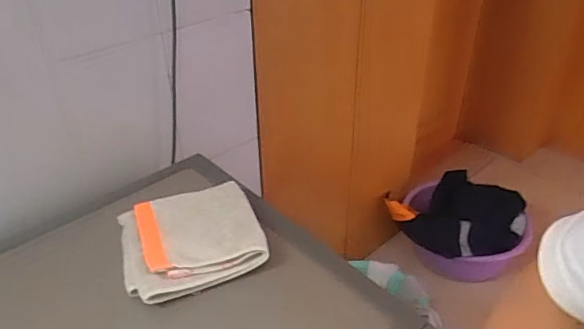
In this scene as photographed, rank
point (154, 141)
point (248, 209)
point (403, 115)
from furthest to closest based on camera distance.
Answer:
point (403, 115), point (154, 141), point (248, 209)

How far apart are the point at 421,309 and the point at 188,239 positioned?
96.2cm

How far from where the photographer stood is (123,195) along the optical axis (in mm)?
817

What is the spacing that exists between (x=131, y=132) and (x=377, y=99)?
1.474 metres

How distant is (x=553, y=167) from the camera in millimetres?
2305

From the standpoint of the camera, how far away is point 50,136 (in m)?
0.860

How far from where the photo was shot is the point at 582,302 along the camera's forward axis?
35.1cm

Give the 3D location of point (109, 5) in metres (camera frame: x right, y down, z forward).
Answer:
(-0.293, -0.255, 0.796)

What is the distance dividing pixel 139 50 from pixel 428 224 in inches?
42.74

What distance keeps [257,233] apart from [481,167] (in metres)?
1.825

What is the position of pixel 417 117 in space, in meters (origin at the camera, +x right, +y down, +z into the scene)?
(0.577, -0.216, 2.282)

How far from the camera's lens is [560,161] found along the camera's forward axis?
2.300 metres

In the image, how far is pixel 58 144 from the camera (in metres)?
0.872

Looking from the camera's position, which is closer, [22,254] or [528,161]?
[22,254]

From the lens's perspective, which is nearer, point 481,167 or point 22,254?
point 22,254

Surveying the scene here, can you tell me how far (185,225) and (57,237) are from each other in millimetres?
221

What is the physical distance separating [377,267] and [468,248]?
297 millimetres

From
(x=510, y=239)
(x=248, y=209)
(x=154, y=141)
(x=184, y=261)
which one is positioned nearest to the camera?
(x=184, y=261)

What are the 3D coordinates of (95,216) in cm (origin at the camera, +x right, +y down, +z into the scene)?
(-31.1, 8.2, 78.6)

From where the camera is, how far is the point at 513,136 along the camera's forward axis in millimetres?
2274

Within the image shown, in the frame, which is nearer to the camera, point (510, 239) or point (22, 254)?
point (22, 254)

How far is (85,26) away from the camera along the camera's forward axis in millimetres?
802

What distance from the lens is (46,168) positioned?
86.7cm
